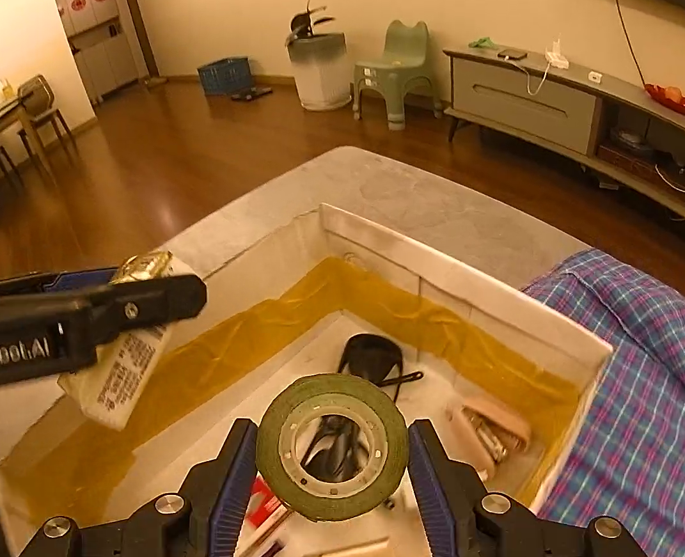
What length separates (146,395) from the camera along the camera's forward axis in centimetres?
23.0

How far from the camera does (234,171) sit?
1.719 m

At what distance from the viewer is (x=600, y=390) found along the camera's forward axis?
262 mm

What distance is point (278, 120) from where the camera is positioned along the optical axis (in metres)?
2.144

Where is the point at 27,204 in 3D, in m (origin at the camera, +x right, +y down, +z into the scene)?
(-2.275, -0.629, 2.164)

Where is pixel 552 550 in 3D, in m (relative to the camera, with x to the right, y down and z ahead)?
(0.043, 0.053, 0.056)

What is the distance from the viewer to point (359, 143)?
1.747 metres

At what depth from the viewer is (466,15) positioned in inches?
56.32

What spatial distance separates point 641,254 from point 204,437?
1.330 m

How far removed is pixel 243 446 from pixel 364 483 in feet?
0.117

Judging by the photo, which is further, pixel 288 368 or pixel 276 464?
pixel 288 368

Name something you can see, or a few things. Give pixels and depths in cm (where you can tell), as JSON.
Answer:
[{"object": "white container", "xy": [460, 271], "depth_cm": 21.9}, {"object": "green tape roll", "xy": [332, 446]}]

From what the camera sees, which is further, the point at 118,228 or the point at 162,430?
the point at 118,228

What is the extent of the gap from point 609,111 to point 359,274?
4.476 feet

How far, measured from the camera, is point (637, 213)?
3.816 ft

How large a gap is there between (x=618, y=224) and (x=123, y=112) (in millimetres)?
4219

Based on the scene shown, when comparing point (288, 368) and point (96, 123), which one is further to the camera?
point (96, 123)

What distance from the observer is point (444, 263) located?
225mm
